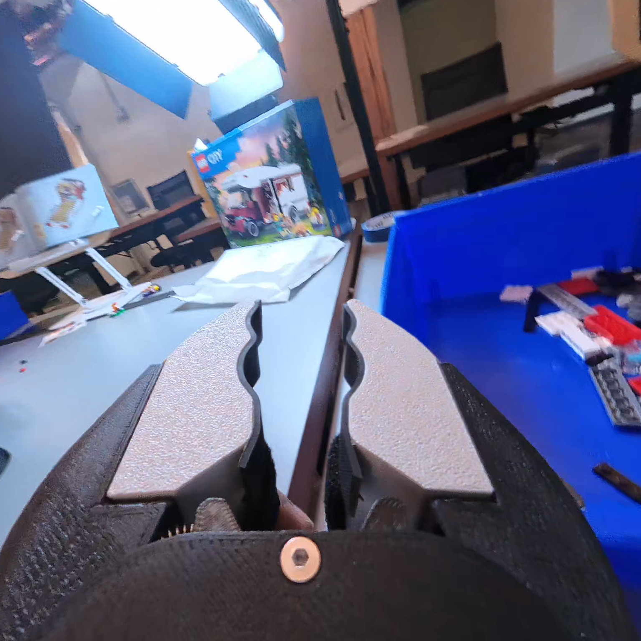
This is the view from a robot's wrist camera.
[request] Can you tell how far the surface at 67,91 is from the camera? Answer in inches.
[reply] I'd estimate 173.3 inches.
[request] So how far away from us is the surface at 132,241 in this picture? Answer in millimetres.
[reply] Maybe 2092 millimetres.
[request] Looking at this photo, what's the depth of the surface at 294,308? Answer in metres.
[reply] Its depth is about 0.420 metres.
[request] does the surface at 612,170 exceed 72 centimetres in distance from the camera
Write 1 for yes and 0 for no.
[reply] 0
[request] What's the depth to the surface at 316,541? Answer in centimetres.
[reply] Its depth is about 5.1 centimetres.
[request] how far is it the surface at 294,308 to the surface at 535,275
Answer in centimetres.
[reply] Best guess: 25.6 centimetres.
